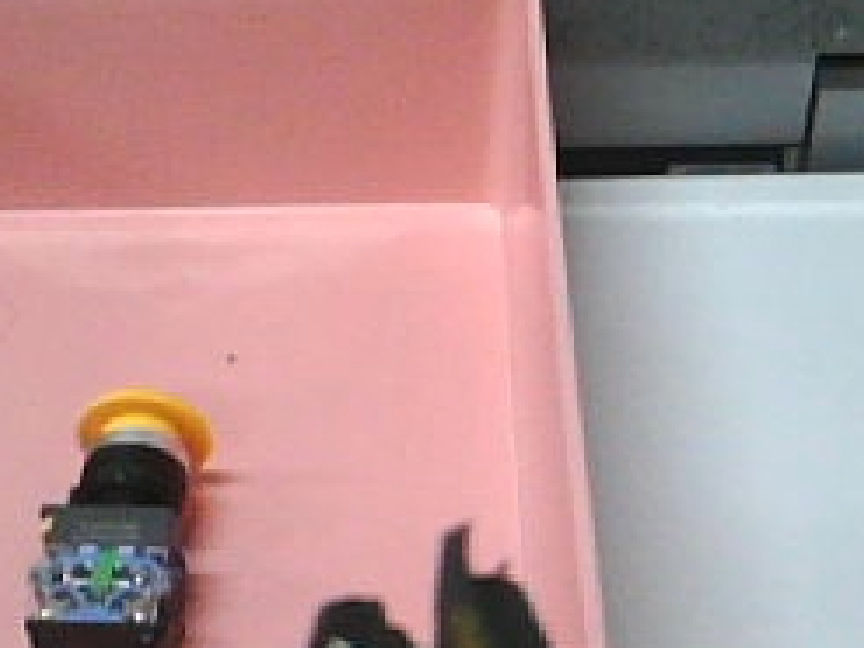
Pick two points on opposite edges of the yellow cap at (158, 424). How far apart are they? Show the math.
Physical size ≈ 3.7 cm
Opposite edges: (84, 411), (212, 435)
Size in pixels = √((212 - 84)² + (435 - 411)²) = 130 px
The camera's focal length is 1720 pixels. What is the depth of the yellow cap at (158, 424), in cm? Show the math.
Depth = focal length × physical size / size in pixels = 1720 × 3.7 / 130 = 49.0 cm
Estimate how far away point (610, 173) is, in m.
0.632
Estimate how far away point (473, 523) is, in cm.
49.4
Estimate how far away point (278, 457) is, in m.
0.517
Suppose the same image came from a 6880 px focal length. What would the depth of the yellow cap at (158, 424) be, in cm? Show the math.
Depth = focal length × physical size / size in pixels = 6880 × 3.7 / 130 = 195.8 cm
